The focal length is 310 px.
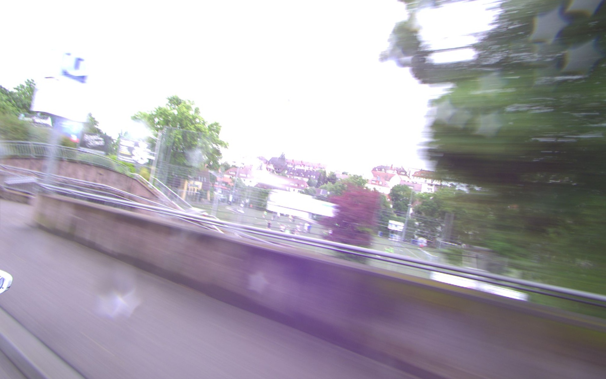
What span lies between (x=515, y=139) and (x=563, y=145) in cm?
177

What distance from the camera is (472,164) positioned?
3.17 meters

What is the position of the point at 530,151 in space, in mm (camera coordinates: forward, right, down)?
(3727, 2702, -537)

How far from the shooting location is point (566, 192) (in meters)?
3.13

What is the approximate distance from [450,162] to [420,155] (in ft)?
0.99

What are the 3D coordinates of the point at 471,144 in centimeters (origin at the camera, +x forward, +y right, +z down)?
(262, 141, -43)

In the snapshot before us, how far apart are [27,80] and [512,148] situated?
71.5 meters

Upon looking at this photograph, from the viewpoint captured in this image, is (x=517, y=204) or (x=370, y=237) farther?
(x=370, y=237)

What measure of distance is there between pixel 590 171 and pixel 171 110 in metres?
58.5

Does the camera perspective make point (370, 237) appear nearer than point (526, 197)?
No

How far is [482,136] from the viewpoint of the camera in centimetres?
258

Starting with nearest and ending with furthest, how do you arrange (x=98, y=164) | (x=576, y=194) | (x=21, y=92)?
(x=576, y=194) → (x=98, y=164) → (x=21, y=92)

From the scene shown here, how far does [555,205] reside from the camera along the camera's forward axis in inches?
123

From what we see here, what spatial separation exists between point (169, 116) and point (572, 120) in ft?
191

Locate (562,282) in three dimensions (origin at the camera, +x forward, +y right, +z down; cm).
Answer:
(363, 301, 94)

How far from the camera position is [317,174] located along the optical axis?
79.2 feet

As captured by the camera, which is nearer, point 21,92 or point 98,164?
point 98,164

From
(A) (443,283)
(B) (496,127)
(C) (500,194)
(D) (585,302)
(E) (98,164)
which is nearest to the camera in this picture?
(B) (496,127)

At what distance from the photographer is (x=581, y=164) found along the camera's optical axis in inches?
144

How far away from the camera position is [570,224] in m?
3.74

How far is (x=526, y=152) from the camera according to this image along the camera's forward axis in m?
3.81

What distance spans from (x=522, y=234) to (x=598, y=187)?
0.93 metres

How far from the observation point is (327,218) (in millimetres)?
21772
